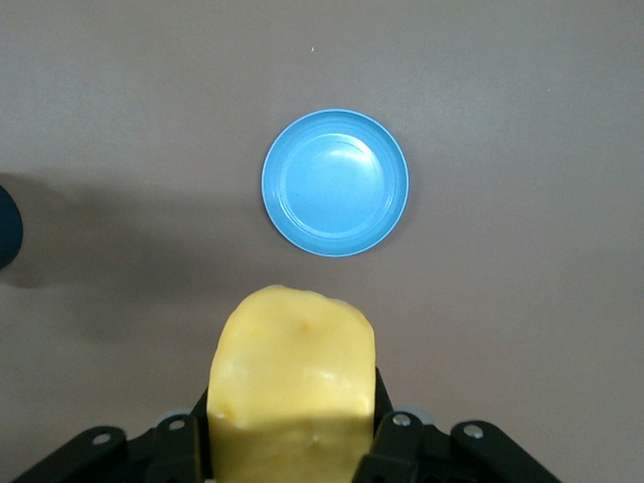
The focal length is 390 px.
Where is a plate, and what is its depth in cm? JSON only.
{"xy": [334, 175], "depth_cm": 53.7}
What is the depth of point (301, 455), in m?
0.12
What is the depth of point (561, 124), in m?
0.51
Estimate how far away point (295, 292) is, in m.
0.14
